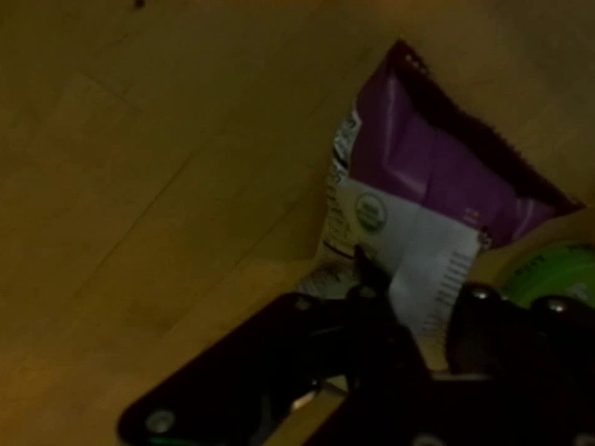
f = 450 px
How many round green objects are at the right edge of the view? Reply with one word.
One
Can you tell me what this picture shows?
A dark gripper reaches over a purple and white snack packet on a wooden surface, with a round green object at the right edge.
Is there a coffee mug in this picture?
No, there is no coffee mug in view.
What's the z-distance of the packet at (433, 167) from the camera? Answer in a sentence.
The packet at (433, 167) lies at roughly 13.6 cm from the camera.
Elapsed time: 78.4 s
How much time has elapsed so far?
The elapsed time is 78.4 seconds.
